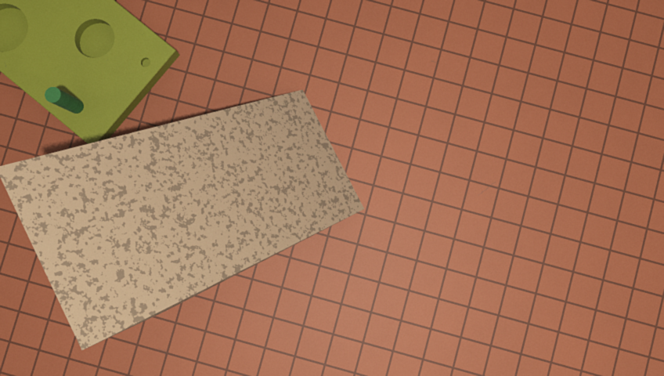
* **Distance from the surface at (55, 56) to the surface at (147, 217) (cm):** 17 cm
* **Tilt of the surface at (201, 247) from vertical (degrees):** 49 deg
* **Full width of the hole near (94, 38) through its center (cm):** 3 cm
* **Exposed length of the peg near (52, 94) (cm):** 3 cm
